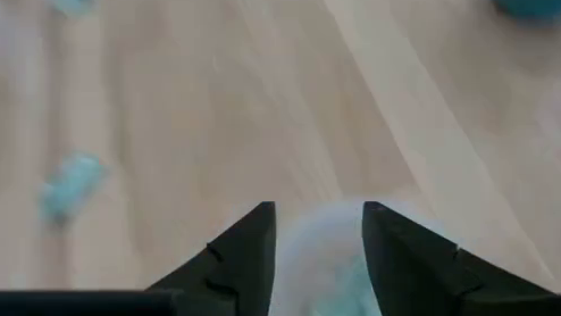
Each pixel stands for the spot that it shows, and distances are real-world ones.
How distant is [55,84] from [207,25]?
0.140 metres

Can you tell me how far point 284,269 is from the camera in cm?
22.2

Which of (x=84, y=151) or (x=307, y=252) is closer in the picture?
(x=307, y=252)

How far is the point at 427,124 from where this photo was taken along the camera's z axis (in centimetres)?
25.0

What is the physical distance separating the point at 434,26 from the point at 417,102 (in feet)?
0.241

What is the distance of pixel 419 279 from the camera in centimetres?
7.1

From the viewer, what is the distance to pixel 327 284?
8.46 inches

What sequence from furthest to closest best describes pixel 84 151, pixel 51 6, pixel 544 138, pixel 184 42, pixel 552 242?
pixel 51 6, pixel 184 42, pixel 84 151, pixel 544 138, pixel 552 242

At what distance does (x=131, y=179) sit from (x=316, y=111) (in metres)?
0.141

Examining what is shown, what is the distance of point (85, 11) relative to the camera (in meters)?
0.349

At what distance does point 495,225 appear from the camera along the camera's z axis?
21.7 cm

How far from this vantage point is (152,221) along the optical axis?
24.7 cm

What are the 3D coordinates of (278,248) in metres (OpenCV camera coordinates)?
(-0.001, 0.056, 0.228)

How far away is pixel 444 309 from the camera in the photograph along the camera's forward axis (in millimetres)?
63

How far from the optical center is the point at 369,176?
0.240 m

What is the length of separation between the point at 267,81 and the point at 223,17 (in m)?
0.084

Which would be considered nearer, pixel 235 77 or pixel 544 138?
pixel 544 138

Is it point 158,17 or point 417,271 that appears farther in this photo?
point 158,17

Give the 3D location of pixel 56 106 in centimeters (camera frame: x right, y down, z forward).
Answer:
(-18.6, -4.3, 30.2)

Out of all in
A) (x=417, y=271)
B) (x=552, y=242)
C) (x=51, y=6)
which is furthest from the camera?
(x=51, y=6)

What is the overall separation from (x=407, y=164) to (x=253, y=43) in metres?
0.157

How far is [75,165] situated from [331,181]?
0.622 ft

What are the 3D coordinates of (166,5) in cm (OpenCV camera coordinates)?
(-10.6, -14.2, 33.8)
